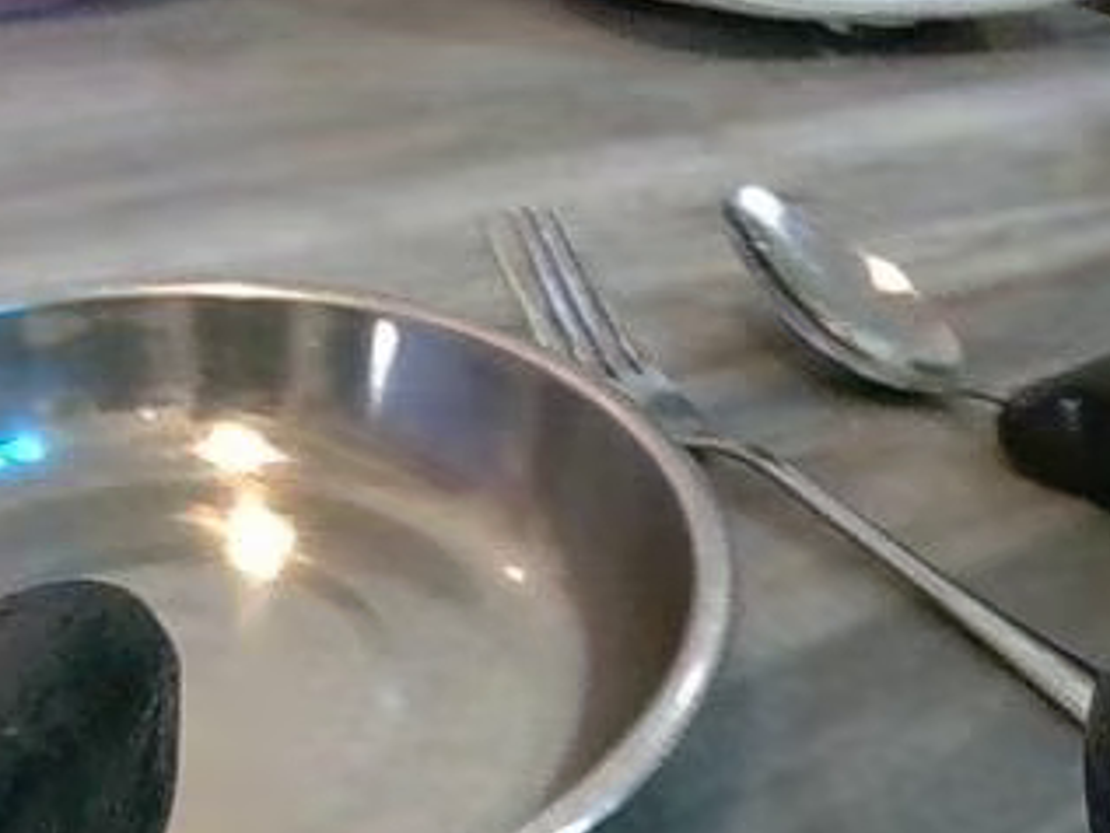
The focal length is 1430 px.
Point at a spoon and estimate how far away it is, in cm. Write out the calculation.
Position in the image: (852, 309)
Edge pixels: (733, 237), (957, 368)
Size in pixels = √((957 − 733)² + (368 − 237)²) = 259 px
Actual size ≈ 5.7 cm
Distance = focal length × actual size / size in pixels = 1430 × 5.7 / 259 = 31.5 cm
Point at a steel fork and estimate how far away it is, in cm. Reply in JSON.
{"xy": [547, 281], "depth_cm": 34.5}
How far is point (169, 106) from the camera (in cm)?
44.3
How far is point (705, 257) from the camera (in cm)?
36.4
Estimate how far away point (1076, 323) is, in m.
0.348
